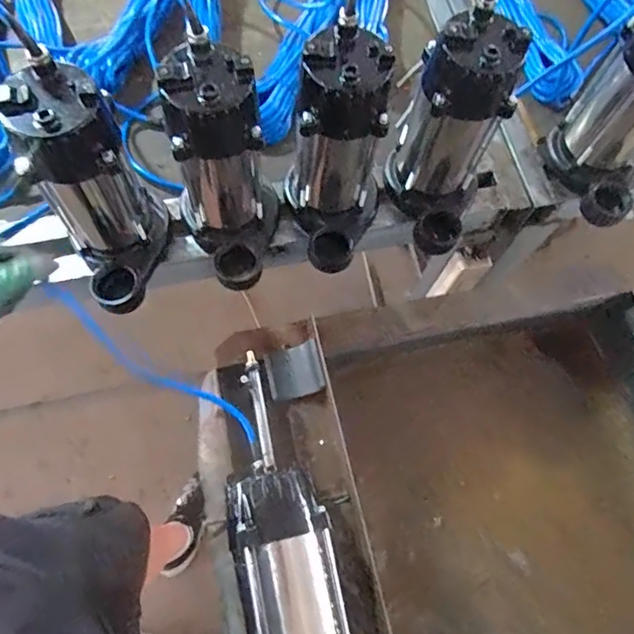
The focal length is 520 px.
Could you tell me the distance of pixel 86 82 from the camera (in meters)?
0.450

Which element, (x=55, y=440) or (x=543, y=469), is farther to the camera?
(x=55, y=440)

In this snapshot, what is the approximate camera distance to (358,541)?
1.794 feet

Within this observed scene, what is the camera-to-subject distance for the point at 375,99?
0.498 m

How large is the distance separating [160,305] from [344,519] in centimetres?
86.3

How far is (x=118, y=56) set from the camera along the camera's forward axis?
71.6 cm

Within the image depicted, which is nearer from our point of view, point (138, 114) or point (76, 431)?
point (138, 114)

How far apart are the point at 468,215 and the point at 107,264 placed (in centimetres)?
47.0

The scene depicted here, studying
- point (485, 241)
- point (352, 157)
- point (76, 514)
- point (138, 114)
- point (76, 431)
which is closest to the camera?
point (352, 157)

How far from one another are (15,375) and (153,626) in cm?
66.5

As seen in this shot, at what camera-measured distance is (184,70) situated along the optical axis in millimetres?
465

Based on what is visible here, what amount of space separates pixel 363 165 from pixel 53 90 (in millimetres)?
321

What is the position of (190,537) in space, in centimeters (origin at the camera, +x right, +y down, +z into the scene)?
(-29.4, 51.3, 121.3)

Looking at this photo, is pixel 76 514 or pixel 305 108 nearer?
pixel 305 108

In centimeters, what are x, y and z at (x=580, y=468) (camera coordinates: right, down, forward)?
(39.1, 22.5, 78.3)

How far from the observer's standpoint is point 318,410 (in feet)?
1.956

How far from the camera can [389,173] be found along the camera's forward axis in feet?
2.309

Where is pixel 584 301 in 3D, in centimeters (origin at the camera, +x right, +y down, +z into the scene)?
(35.4, -2.0, 70.0)

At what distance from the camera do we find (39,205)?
674mm

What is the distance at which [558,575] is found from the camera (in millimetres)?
760

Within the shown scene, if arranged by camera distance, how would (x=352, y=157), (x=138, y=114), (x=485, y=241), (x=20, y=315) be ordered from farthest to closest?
(x=20, y=315) → (x=485, y=241) → (x=138, y=114) → (x=352, y=157)

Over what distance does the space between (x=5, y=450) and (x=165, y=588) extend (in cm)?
52.1

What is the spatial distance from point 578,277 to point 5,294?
2.180 feet
